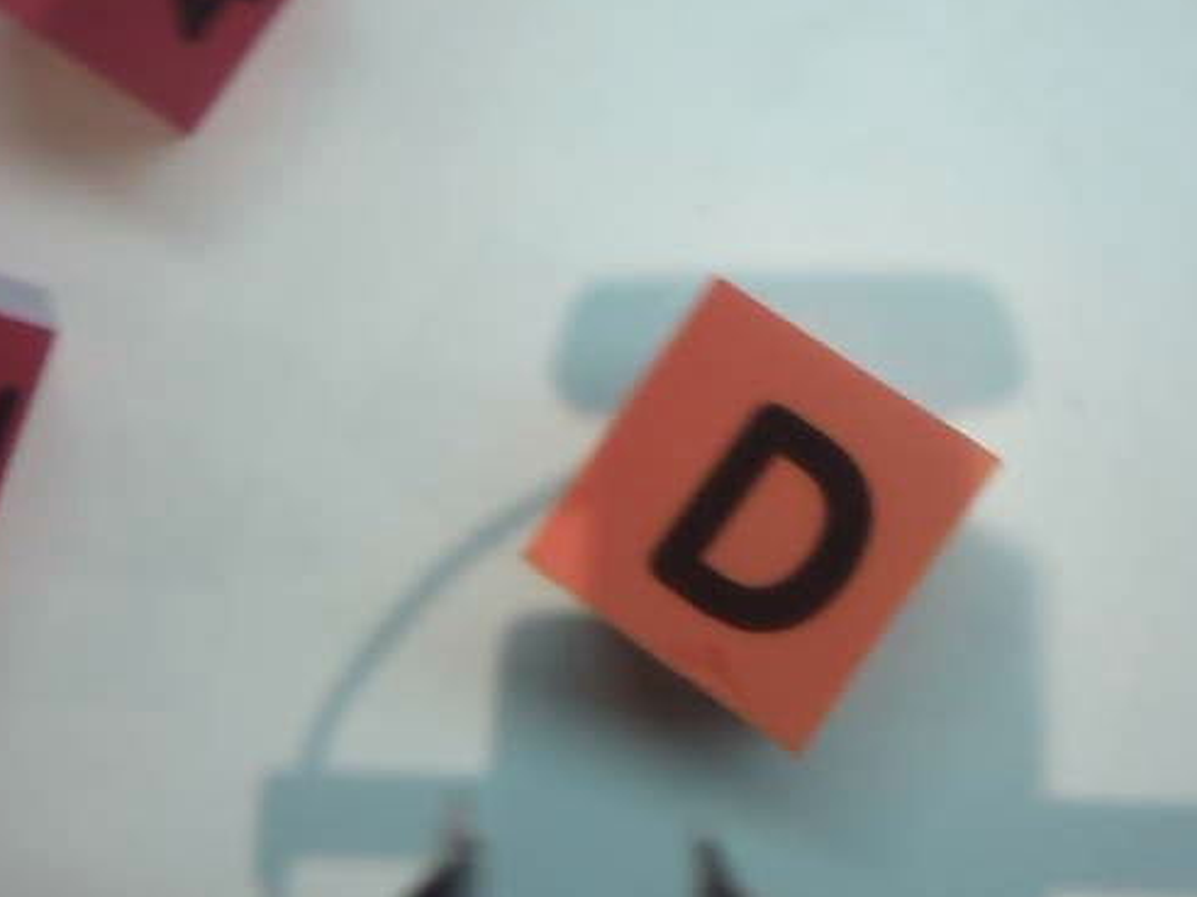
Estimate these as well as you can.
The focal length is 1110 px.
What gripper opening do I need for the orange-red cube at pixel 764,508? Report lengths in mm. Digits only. 49
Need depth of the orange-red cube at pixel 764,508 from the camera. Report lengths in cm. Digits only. 16.1
